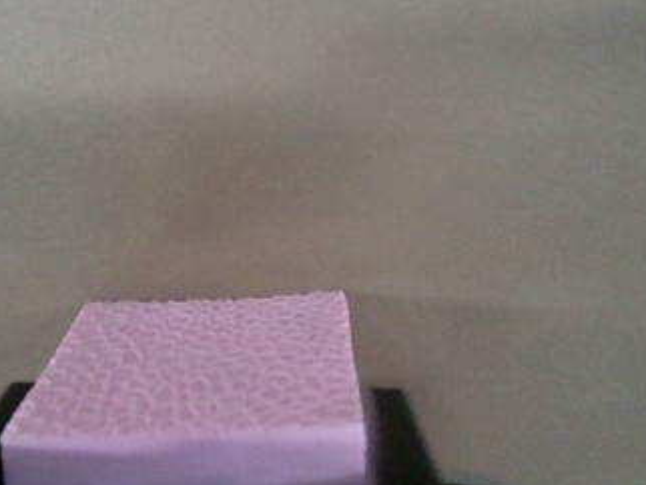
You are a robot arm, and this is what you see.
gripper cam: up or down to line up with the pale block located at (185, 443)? Up
